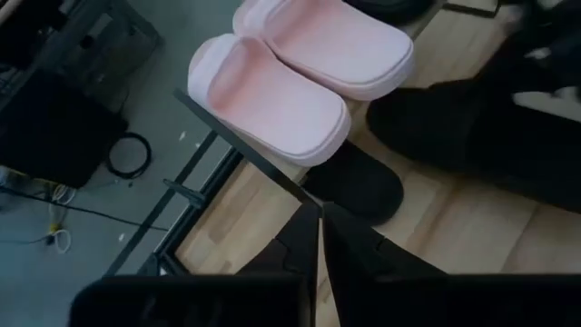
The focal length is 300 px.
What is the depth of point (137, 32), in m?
2.534
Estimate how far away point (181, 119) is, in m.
1.959
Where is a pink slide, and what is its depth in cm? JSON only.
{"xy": [275, 105], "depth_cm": 30.0}
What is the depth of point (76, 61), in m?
2.507
